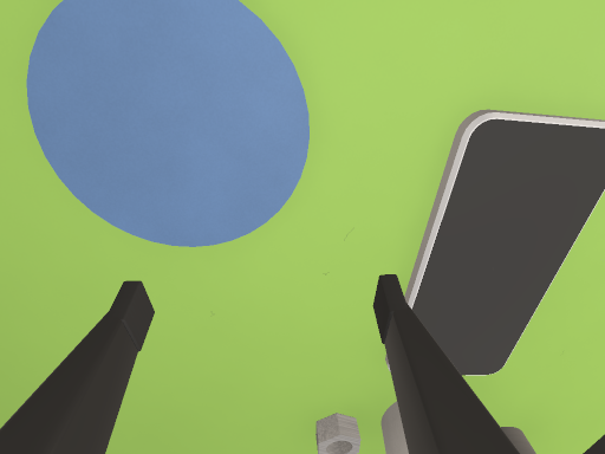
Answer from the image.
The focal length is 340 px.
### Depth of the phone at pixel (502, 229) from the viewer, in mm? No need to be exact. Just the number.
145

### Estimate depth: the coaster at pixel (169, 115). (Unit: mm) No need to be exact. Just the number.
115

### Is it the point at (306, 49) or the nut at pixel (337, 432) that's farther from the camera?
nut at pixel (337, 432)

